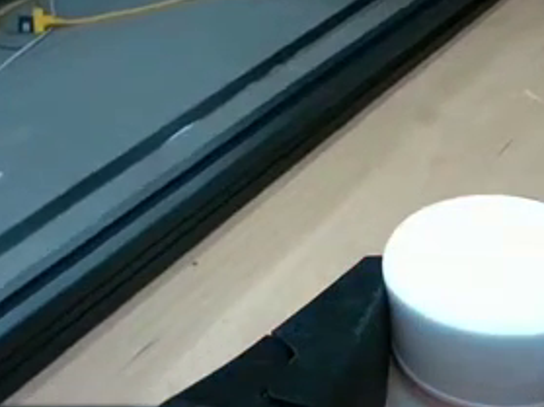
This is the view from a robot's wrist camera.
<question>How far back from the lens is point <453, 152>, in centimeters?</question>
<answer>About 24.1 centimeters.</answer>
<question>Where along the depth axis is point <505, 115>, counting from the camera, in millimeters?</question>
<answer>About 253 millimeters.</answer>
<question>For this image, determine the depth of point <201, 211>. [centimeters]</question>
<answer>About 23.1 centimeters.</answer>
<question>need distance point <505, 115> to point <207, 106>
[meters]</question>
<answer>About 1.682 meters.</answer>
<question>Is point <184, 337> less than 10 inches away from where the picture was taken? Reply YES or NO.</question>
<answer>YES.</answer>
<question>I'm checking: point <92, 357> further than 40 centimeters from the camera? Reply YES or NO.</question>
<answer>NO.</answer>
